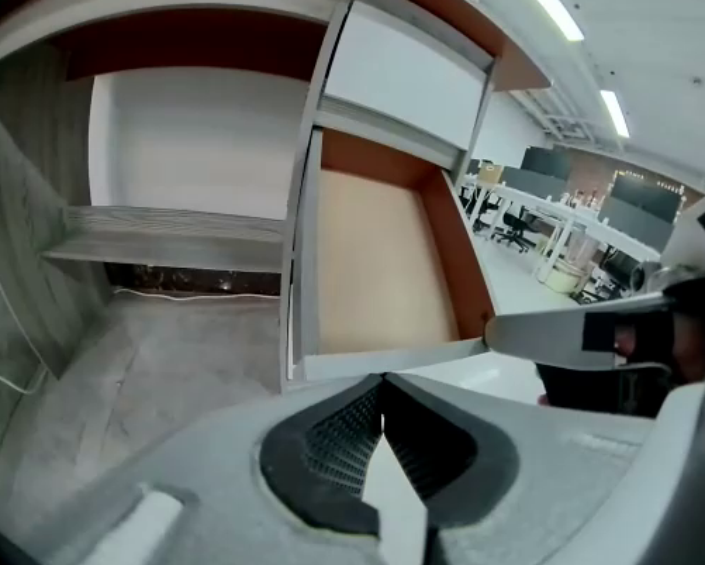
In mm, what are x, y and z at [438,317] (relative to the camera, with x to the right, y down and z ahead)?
(96, 41, 224)

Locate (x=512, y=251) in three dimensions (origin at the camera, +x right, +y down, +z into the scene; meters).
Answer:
(2.298, -0.435, 2.501)

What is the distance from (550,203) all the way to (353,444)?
8.110 ft

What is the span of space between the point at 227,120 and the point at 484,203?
340.6cm

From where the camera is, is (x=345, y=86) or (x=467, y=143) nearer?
(x=345, y=86)

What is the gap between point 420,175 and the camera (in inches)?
10.93

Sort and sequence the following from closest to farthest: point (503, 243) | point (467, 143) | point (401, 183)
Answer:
1. point (467, 143)
2. point (401, 183)
3. point (503, 243)

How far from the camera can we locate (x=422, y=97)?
0.619 feet

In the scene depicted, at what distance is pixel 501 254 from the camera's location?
85.68 inches

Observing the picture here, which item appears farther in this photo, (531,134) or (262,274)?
(531,134)

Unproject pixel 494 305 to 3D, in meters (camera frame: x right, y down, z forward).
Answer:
(0.146, 0.025, 0.189)

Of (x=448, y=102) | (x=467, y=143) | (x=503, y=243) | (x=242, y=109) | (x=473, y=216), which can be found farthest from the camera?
(x=503, y=243)

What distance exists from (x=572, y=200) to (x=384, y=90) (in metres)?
2.38

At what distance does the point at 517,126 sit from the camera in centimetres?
276.6

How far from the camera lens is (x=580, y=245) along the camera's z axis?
4.312 ft

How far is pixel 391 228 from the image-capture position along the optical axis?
0.841ft

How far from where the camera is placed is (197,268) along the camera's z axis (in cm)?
38.0

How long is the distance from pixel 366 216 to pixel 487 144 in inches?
173.00

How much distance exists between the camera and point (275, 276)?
1.420 ft

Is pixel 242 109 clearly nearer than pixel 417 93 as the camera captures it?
No

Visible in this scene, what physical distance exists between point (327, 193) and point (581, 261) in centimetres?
251.3

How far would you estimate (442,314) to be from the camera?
0.743 ft

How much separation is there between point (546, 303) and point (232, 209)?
6.545 feet
